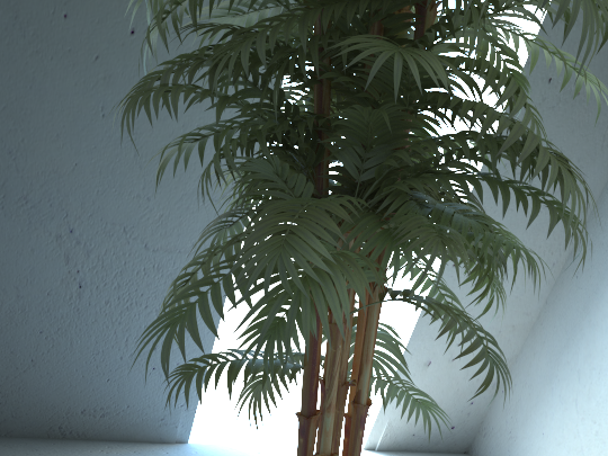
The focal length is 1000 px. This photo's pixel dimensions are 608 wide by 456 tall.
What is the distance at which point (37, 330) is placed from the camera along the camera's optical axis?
124 inches

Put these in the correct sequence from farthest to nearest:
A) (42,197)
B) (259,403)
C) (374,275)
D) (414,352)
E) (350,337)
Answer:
(414,352)
(42,197)
(259,403)
(350,337)
(374,275)

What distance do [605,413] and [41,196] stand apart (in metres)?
1.78

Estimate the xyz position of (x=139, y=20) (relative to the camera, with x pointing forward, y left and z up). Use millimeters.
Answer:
(2600, 408, 516)

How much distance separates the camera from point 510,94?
5.15ft

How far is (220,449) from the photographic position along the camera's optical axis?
11.5 ft

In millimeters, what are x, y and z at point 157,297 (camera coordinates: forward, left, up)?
(3151, 452, -219)

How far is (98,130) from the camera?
2.77 meters

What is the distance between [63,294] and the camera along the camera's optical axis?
309 centimetres

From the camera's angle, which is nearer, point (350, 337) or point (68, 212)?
point (350, 337)

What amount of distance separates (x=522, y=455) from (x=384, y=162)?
217 cm

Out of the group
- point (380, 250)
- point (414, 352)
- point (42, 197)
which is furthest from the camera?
point (414, 352)

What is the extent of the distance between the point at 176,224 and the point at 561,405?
4.54 feet

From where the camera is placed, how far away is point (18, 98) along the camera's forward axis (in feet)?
8.80

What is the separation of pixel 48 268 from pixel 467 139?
1797 mm

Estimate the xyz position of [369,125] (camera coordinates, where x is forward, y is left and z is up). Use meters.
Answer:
(1.60, -0.11, 0.16)

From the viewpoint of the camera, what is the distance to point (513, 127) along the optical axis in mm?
1419

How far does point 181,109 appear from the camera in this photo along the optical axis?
2.77 metres

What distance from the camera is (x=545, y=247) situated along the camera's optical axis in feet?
10.7

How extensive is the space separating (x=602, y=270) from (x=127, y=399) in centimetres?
163

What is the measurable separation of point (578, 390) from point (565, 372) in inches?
4.0

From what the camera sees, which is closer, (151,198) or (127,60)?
(127,60)

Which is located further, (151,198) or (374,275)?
(151,198)
